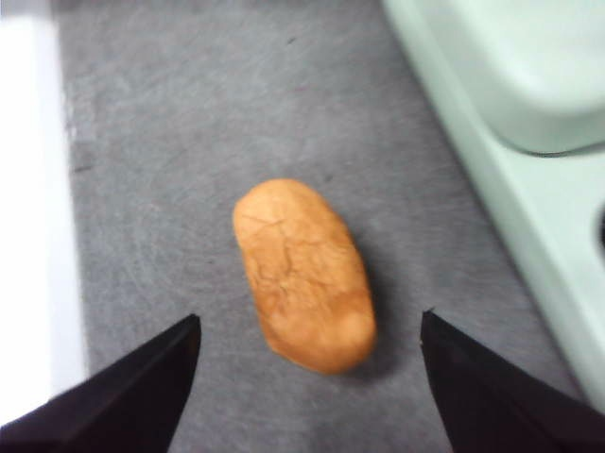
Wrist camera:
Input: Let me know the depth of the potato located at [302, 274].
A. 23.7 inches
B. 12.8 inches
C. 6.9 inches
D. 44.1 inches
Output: C
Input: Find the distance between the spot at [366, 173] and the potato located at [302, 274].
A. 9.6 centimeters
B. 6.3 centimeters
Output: A
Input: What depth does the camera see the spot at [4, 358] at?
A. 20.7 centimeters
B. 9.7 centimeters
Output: A
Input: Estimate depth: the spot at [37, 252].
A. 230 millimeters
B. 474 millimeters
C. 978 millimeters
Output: A
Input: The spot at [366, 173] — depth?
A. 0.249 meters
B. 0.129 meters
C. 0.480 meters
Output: A
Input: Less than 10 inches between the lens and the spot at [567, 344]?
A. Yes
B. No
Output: A
